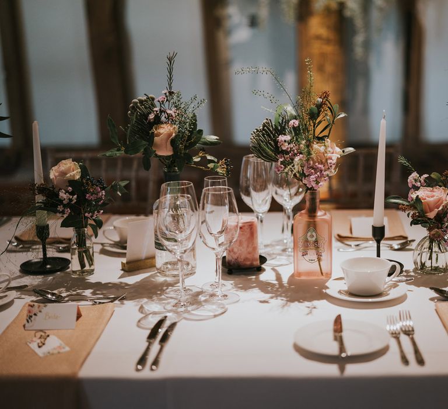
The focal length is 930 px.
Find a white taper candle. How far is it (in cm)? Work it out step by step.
Location: (380, 177)
Edges: (378, 226), (384, 111)
Apparent size = sqrt((384 - 378)**2 + (226 - 111)**2) = 115 px
Real size ~ 24.5 cm
Distance from the camera = focal length * real size / apparent size = 930 * 24.5 / 115 = 198.1 cm
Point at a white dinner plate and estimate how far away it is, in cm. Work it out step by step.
Location: (351, 335)
Edges: (294, 337), (388, 338)
Apparent size = sqrt((388 - 294)**2 + (338 - 337)**2) = 94 px
Real size ~ 16.7 cm
Distance from the camera = focal length * real size / apparent size = 930 * 16.7 / 94 = 165.2 cm
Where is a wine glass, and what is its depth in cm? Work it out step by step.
Location: (219, 232)
Edges: (217, 186), (221, 301)
Apparent size = sqrt((221 - 217)**2 + (301 - 186)**2) = 115 px
Real size ~ 22.4 cm
Distance from the camera = focal length * real size / apparent size = 930 * 22.4 / 115 = 181.1 cm
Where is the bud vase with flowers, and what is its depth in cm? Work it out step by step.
Location: (303, 165)
Edges: (306, 61), (318, 277)
Apparent size = sqrt((318 - 306)**2 + (277 - 61)**2) = 216 px
Real size ~ 44.9 cm
Distance from the camera = focal length * real size / apparent size = 930 * 44.9 / 216 = 193.3 cm
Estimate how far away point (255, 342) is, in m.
1.668
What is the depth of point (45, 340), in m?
1.686
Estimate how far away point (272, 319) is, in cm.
176.3
